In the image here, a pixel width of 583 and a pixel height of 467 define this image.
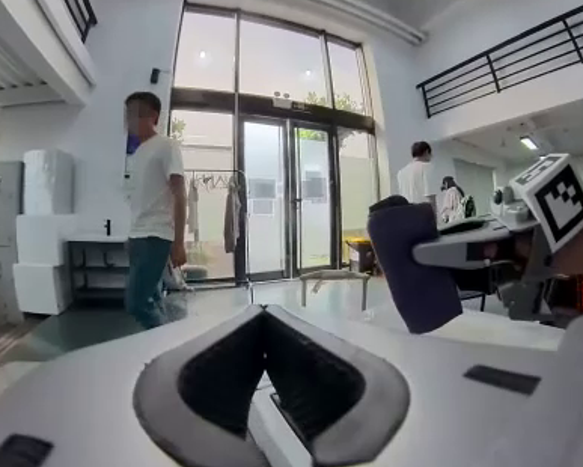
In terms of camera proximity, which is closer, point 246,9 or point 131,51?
point 131,51

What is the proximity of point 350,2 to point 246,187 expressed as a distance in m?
3.778

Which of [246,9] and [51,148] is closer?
[51,148]

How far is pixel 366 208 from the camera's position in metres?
3.856

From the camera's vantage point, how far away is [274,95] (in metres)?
2.974

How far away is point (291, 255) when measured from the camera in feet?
10.818

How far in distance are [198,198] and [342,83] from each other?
3219 mm

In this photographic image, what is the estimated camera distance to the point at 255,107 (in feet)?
9.324

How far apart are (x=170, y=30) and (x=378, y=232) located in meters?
3.609

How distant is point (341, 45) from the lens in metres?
3.476

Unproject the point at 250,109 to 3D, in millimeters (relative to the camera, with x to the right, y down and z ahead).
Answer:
(-541, -1720, 2819)

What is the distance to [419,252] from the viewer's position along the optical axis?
23.1 cm

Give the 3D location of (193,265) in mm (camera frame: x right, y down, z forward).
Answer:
(-1237, 442, 2770)

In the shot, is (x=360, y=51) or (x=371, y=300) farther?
(x=360, y=51)

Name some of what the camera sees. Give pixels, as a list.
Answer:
- glass doors [273,211]

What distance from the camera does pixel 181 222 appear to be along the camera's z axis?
3.793 ft

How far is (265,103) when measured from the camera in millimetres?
2897

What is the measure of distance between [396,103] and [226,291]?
14.173 feet
